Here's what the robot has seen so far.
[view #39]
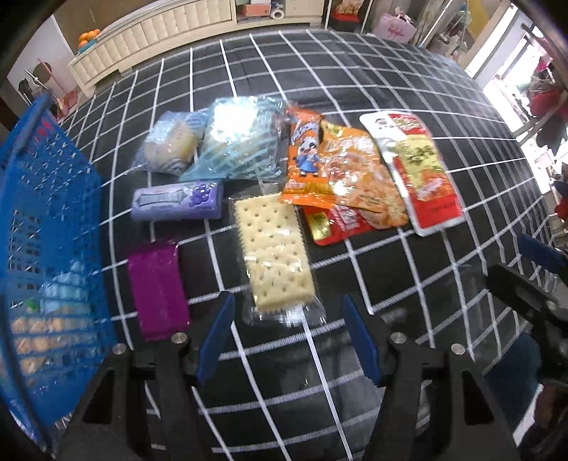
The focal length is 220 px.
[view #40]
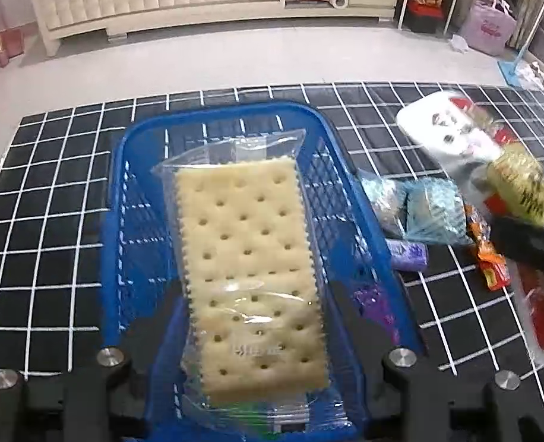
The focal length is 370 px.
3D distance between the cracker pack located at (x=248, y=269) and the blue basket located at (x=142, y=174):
21.9 cm
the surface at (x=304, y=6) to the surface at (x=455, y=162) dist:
166.2 cm
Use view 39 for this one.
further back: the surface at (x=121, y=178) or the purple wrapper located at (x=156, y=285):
the surface at (x=121, y=178)
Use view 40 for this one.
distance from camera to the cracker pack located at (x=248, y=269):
11.8 cm
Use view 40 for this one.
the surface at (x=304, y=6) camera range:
149.0 cm
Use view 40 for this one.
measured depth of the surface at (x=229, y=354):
10.8 cm
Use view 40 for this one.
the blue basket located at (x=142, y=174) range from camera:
30.2 cm
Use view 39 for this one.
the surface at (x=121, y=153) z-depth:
18.0 cm
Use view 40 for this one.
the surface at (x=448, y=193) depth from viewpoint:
37.7 cm
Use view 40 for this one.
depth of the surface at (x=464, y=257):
37.4 cm
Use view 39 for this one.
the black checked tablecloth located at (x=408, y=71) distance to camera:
24.1 cm
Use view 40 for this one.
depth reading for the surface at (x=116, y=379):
7.1 cm
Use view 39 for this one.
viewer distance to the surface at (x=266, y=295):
14.1 cm
